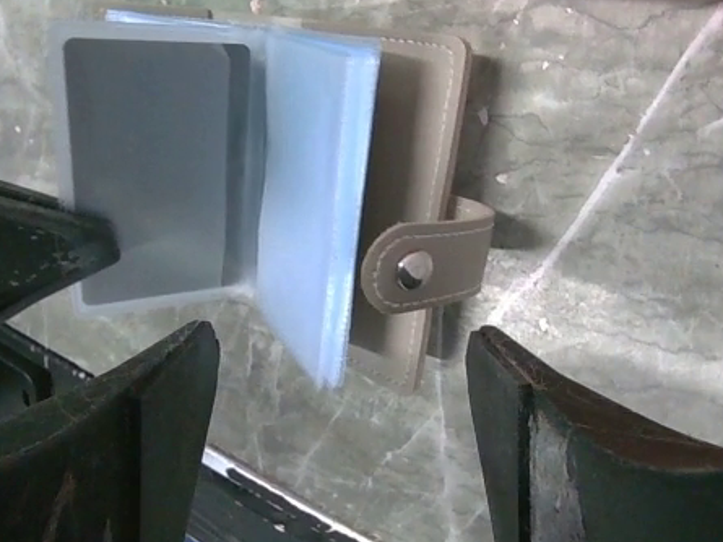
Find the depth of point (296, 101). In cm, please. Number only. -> 17.6
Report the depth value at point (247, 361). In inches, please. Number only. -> 10.1
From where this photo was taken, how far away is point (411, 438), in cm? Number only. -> 22.1
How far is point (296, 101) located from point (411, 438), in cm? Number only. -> 12.0
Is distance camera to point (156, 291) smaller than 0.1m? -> No.
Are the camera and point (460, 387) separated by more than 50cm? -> No.
